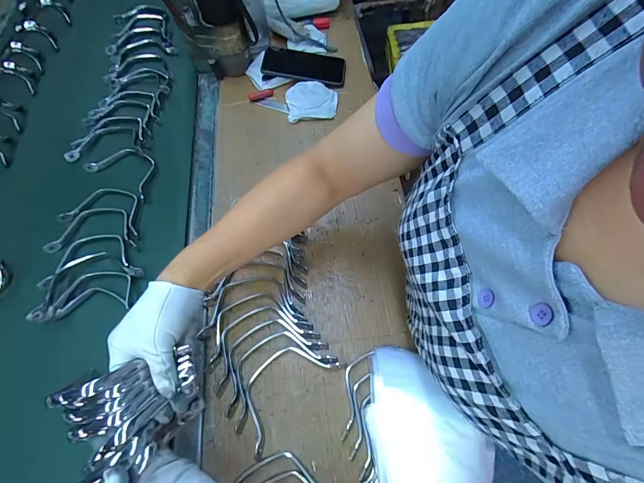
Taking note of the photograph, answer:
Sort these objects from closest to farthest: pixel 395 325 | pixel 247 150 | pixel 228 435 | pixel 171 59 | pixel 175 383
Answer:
pixel 175 383 < pixel 228 435 < pixel 395 325 < pixel 247 150 < pixel 171 59

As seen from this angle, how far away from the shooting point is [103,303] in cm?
46.5

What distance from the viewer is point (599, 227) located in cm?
17.7

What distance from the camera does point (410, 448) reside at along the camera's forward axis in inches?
13.63

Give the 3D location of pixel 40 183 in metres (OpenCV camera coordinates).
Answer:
(-0.544, -0.112, 0.634)

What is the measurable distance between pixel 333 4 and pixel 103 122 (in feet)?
1.83

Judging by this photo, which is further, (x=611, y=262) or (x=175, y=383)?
(x=175, y=383)

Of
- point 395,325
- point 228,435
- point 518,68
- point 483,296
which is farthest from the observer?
point 395,325

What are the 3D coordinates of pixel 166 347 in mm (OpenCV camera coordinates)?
(-153, 105, 325)

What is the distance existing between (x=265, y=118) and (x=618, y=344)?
1.996 ft

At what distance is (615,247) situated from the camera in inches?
6.79

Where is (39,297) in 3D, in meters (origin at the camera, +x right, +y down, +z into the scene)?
(-0.411, 0.081, 0.477)

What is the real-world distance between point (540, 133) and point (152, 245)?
523mm

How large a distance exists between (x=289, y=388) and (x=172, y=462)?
0.15 metres

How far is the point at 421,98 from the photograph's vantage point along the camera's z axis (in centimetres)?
26.3

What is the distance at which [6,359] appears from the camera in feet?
1.42

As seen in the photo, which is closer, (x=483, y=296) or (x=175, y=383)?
(x=483, y=296)

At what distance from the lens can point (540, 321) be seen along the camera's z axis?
0.19 m

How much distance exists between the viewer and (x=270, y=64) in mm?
660

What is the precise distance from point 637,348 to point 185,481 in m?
0.35

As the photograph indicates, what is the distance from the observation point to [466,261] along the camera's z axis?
0.25 meters

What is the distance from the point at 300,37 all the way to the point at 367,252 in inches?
19.70

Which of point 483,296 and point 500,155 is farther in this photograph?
point 483,296
